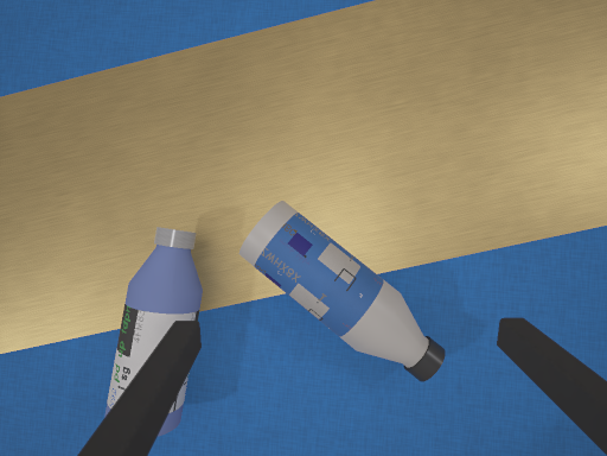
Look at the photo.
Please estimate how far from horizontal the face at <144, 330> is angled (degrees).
2
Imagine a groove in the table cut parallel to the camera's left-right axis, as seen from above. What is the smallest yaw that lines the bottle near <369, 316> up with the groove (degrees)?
39
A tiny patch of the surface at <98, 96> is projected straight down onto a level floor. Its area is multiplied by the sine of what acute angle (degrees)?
90
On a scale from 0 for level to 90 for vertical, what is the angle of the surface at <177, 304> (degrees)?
43
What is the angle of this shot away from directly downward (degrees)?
5
